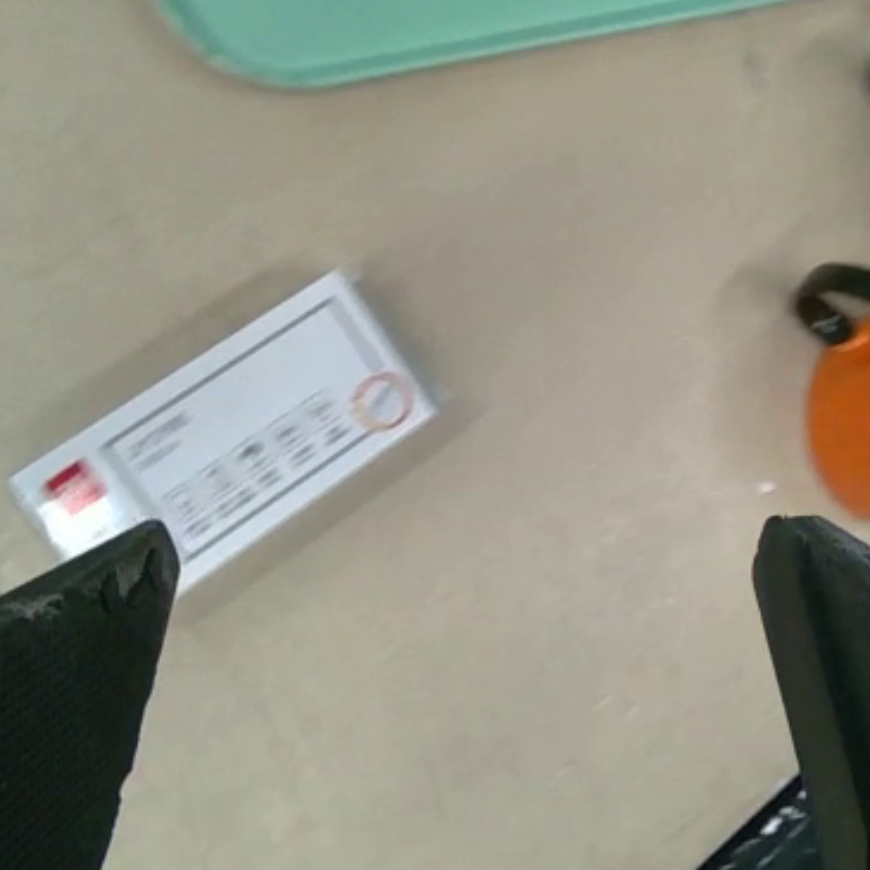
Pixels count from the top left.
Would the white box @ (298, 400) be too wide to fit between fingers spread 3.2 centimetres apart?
Yes
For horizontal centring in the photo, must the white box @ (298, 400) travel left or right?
Right
